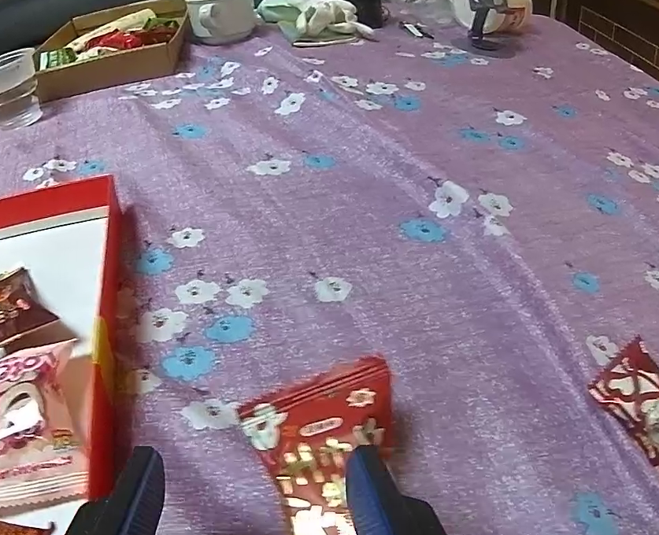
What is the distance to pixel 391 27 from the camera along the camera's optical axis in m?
0.599

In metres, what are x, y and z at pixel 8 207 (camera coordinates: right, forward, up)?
(-0.192, 0.248, 0.043)

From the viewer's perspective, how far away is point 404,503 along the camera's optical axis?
0.090 m

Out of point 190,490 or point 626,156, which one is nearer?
point 190,490

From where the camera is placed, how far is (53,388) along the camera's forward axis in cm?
15.2

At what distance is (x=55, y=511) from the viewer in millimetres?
134

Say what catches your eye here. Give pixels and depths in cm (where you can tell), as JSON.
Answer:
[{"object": "plastic cup", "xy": [7, 89], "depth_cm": 37.9}, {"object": "red tray", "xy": [113, 258]}, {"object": "phone stand", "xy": [483, 6], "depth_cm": 51.1}, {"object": "red snack packet", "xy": [318, 447], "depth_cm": 13.9}, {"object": "white mug", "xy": [223, 14], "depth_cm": 51.9}]

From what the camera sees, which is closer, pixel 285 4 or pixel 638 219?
pixel 638 219

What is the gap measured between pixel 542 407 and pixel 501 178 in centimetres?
17.8

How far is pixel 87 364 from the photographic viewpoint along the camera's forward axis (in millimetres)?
184

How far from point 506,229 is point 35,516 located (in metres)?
0.268

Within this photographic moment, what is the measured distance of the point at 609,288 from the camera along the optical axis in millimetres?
234

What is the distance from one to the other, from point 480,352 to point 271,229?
12.8 centimetres

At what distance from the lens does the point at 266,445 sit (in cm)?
14.5

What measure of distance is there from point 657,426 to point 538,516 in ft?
0.200

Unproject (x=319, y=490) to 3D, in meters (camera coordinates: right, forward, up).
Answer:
(-0.002, 0.131, -0.064)

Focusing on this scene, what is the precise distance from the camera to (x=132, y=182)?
302 millimetres

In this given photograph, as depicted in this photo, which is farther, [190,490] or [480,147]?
[480,147]
